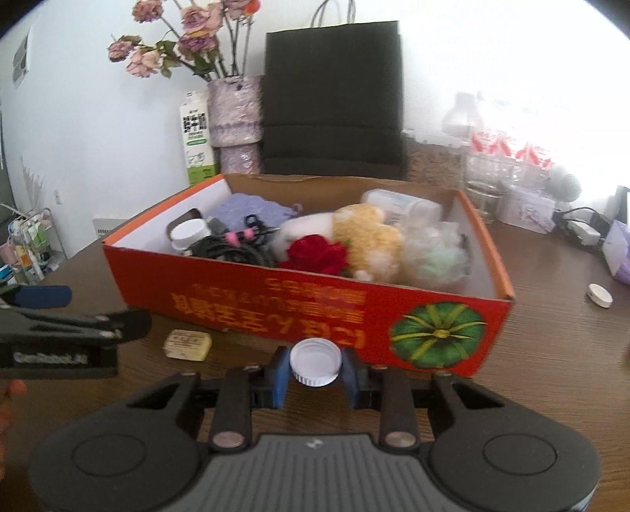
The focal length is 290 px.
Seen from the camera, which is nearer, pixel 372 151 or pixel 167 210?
pixel 167 210

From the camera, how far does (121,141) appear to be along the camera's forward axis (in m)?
0.744

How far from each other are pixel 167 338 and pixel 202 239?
9.7cm

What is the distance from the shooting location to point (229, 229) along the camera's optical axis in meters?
0.283

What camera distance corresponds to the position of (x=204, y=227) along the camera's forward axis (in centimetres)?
26.7

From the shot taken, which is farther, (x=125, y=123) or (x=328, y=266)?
(x=125, y=123)

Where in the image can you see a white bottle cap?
(315, 362)

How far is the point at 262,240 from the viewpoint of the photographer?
26.7 cm

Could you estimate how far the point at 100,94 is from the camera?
655 millimetres

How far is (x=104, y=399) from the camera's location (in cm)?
16.6

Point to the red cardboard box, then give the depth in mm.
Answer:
[299, 303], 181 mm

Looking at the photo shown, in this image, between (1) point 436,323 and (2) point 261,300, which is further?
(2) point 261,300

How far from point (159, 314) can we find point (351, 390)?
0.712 feet

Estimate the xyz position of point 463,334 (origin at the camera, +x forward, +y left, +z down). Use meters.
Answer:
(0.158, -0.088, 0.030)

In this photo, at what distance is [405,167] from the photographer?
0.461 m

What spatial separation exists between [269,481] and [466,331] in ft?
0.490

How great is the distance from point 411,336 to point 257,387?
0.369ft

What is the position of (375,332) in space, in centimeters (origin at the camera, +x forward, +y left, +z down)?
(17.7, -3.7, 3.0)

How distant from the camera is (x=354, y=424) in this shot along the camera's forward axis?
6.28 inches
